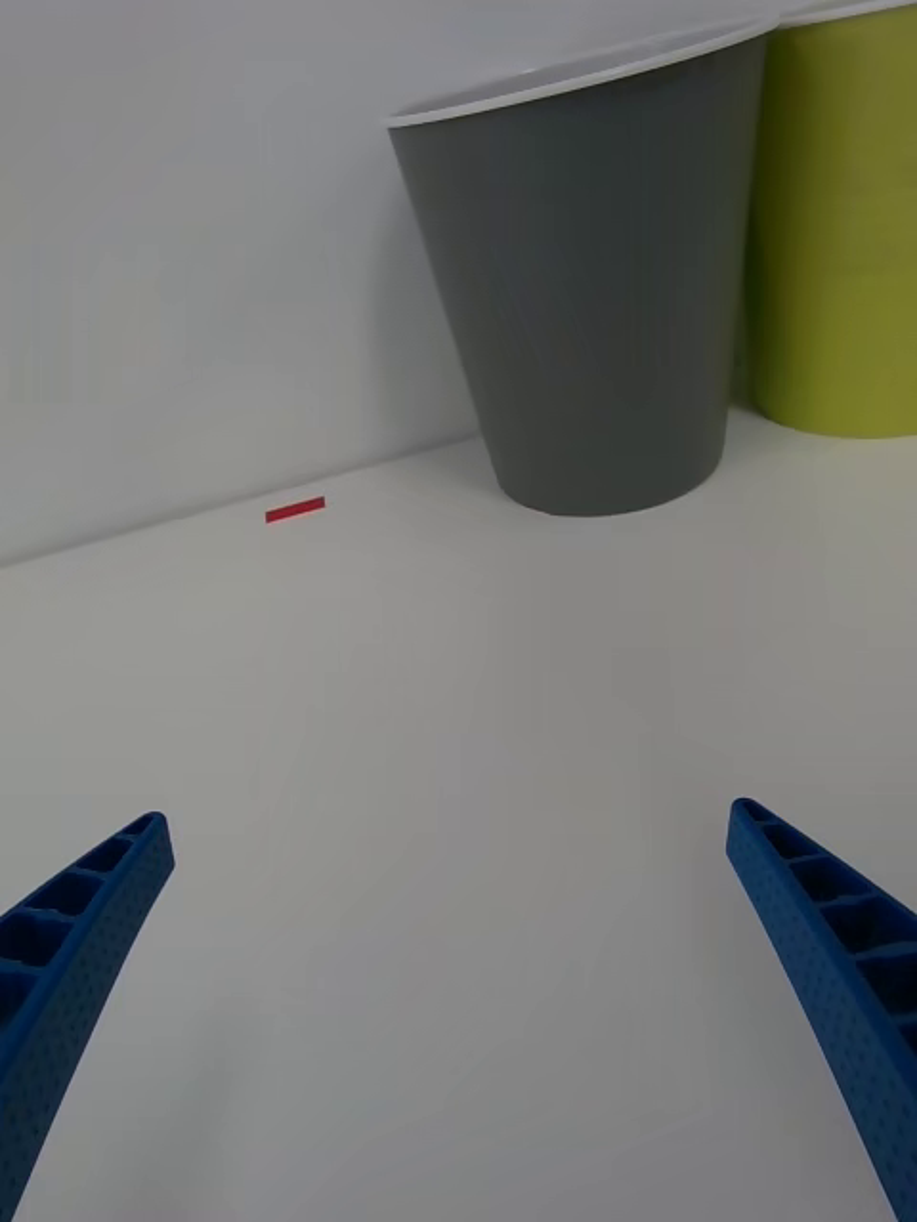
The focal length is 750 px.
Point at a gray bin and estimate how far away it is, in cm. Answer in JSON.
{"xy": [595, 289], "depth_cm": 38.0}
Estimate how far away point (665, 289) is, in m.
0.38
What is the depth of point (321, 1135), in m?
0.22
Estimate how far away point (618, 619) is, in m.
0.39
